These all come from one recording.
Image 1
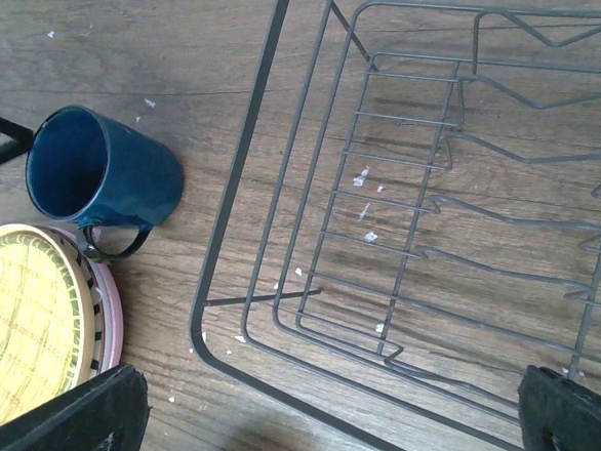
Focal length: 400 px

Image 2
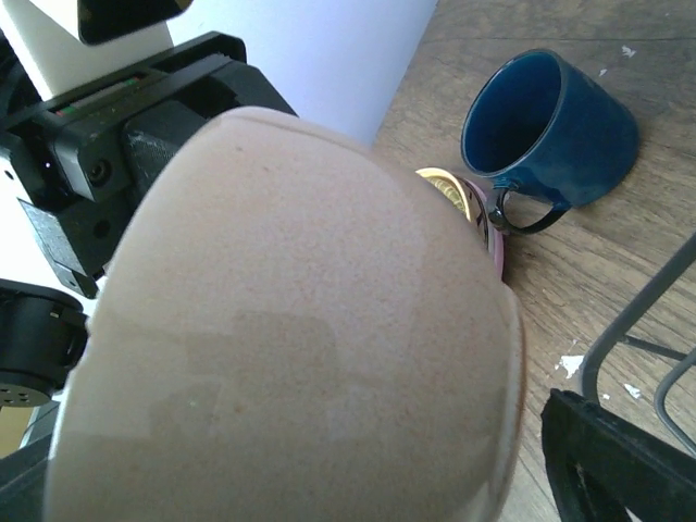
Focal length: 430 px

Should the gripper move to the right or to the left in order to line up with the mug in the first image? Left.
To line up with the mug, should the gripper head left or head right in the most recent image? Right.
